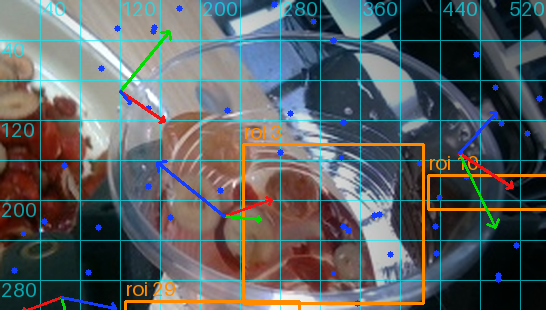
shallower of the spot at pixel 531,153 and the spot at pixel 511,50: The spot at pixel 531,153.
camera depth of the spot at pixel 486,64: 0.816 meters.
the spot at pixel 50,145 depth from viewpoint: 0.137 meters.
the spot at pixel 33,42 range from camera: 0.167 meters.
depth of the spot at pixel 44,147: 0.135 meters.
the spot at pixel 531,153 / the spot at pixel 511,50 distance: 0.628 meters.
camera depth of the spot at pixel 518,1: 1.593 meters.
